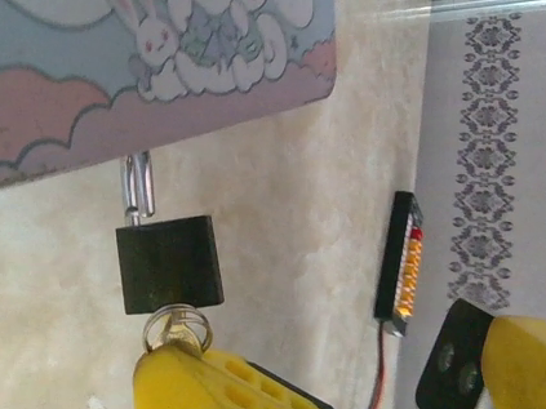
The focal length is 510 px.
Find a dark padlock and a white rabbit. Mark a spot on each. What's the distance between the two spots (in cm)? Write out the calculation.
Dark padlock: pixel (171, 266), depth ≈ 15.9 cm
White rabbit: pixel (155, 36), depth ≈ 11.5 cm
Offset across the image ≈ 6.2 cm
Depth offset = 15.9 - 11.5 = 4.4 cm
Distance = √(offset across the image² + depth offset²) = √(6.2² + 4.4²) = 7.6 cm
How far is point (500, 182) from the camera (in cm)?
66.0
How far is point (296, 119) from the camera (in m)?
0.347
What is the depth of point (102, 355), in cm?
20.3
